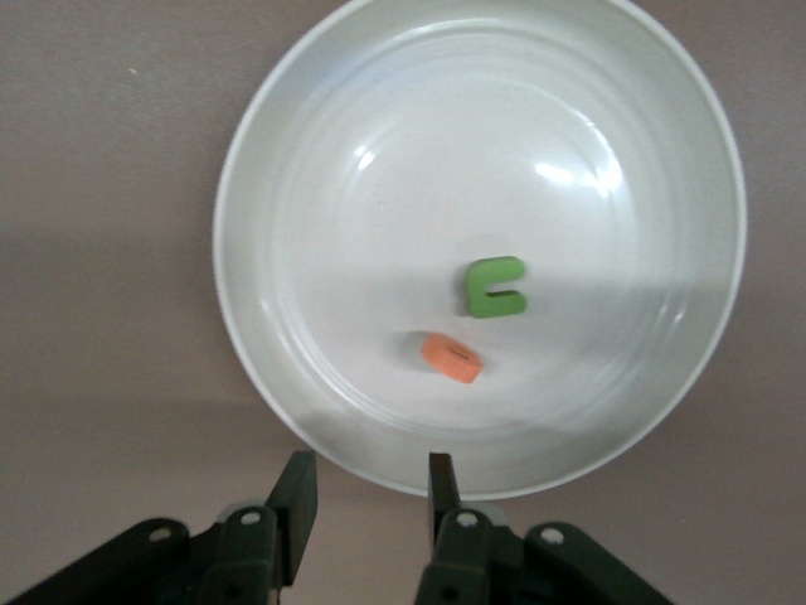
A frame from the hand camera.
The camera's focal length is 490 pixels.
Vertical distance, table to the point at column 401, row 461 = 1.5 centimeters
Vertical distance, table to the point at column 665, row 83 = 2.0 centimeters
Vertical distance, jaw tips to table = 5.6 centimeters
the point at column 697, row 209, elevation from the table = 1.6 centimeters
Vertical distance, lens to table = 20.4 centimeters
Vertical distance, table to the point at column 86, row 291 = 0.0 centimeters
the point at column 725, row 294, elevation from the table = 2.4 centimeters
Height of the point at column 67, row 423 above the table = 0.0 centimeters
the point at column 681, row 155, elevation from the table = 1.6 centimeters
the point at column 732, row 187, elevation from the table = 2.4 centimeters
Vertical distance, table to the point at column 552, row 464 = 1.8 centimeters
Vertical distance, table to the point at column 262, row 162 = 1.9 centimeters
